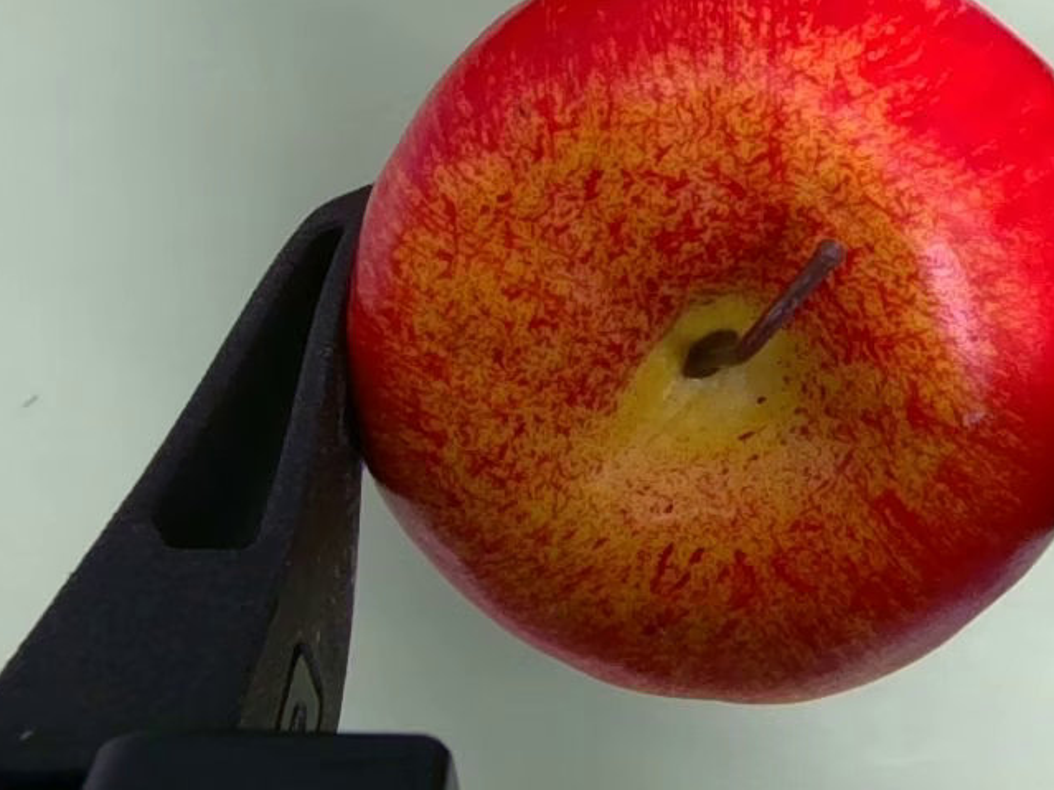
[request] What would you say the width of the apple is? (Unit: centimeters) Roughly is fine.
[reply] 7
